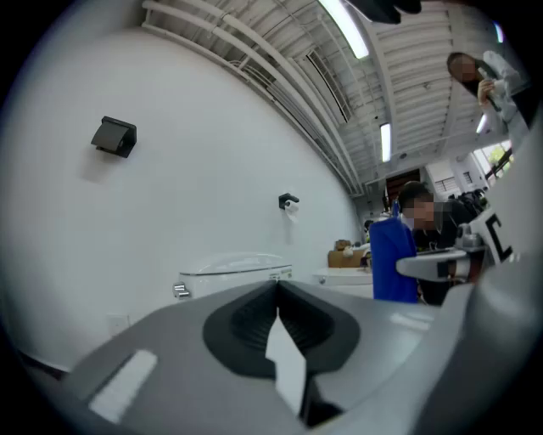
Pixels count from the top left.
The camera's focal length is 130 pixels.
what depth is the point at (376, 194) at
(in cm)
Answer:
Roughly 484.8 centimeters from the viewpoint.
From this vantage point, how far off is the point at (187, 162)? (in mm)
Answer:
559 millimeters or so.
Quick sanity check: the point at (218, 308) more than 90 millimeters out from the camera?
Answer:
No
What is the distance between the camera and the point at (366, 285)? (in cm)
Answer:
Maybe 58.7 centimeters.
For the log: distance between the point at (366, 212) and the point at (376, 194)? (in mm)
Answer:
It comes to 1016 millimeters.
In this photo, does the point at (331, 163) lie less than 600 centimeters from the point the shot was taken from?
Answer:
Yes
